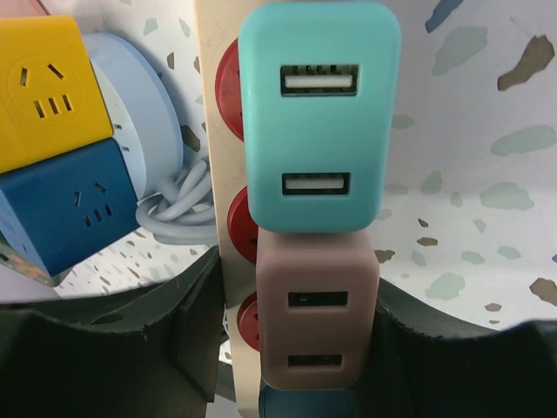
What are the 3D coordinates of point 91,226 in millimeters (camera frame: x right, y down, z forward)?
(-108, 7, 189)

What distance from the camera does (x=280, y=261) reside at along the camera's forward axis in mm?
82

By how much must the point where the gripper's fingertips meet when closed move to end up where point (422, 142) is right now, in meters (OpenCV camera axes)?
(0.061, -0.049, 0.000)

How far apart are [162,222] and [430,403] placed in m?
0.167

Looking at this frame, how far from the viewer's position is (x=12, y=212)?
15.7 centimetres

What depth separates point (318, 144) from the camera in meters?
0.074

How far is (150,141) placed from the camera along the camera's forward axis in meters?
0.185

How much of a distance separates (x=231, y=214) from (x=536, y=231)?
134 millimetres

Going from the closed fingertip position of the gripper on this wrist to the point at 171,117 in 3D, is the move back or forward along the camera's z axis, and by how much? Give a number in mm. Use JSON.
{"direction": "forward", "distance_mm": 44}

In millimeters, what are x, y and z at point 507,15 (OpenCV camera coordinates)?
(72, -65, 110)

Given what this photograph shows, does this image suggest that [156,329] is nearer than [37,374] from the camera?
No

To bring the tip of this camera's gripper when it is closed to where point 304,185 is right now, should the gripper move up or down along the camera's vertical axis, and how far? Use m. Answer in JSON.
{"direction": "up", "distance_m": 0.025}

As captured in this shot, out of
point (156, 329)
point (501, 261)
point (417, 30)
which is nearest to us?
point (156, 329)

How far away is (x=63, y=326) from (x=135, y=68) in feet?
0.570

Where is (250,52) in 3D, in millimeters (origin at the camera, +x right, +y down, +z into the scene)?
(-7, -31, 66)

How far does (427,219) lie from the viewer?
17.2cm

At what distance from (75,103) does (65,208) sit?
0.053 m

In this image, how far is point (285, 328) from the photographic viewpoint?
9.0 cm

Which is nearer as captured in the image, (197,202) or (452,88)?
(452,88)

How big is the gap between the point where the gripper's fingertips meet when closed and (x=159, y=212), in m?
0.100

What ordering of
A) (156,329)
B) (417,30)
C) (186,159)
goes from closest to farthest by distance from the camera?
(156,329)
(417,30)
(186,159)

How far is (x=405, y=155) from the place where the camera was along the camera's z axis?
0.515ft

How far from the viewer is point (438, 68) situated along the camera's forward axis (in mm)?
129

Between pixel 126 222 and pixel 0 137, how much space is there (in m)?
0.077

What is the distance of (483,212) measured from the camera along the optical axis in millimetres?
156

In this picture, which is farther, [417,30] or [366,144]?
[417,30]

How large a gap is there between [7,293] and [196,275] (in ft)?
2.526
